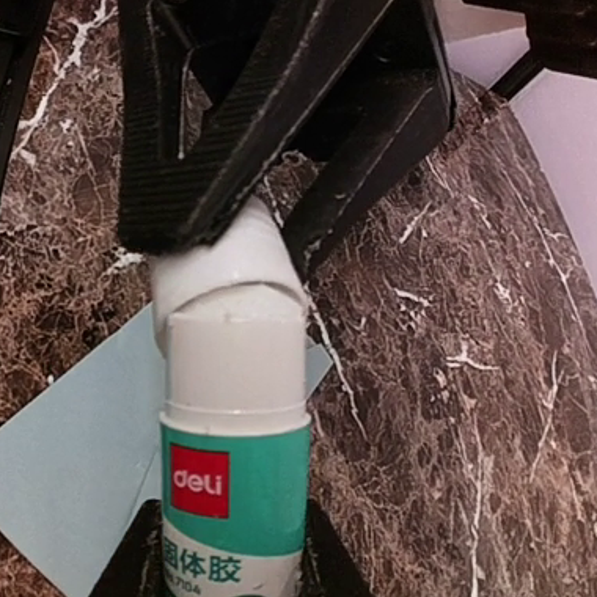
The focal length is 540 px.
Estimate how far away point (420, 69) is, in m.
0.12
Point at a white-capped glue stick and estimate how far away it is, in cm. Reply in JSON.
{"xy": [231, 296], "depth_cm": 7.5}
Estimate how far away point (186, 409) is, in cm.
7.3
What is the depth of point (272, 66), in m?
0.09
